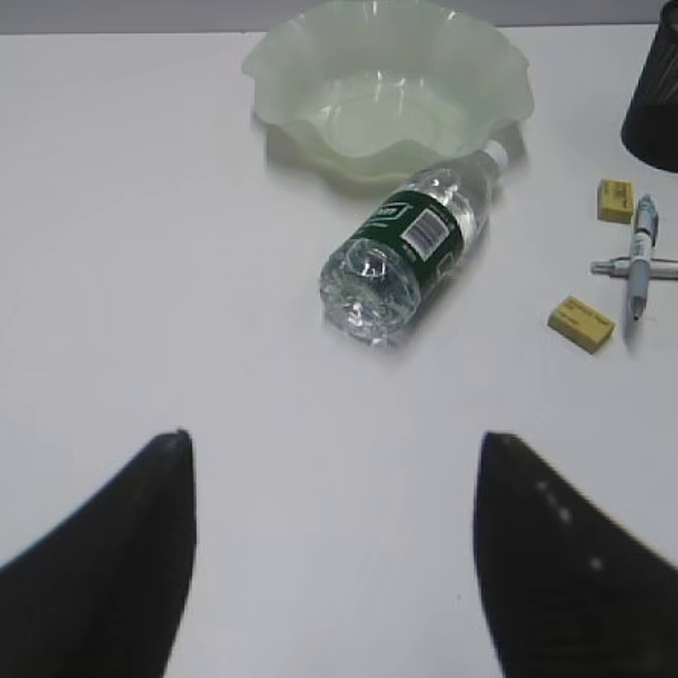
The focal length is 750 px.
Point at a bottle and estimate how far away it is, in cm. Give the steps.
Location: (375, 281)
Endpoints: (380, 206), (455, 266)
Apparent size = √((455 - 380)² + (266 - 206)²) = 96 px
Actual size ≈ 5.7 cm
Depth = focal length · actual size / apparent size = 750 · 5.7 / 96 = 44.5 cm
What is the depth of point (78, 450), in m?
0.40
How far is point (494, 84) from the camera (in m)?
0.58
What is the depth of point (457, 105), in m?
0.61
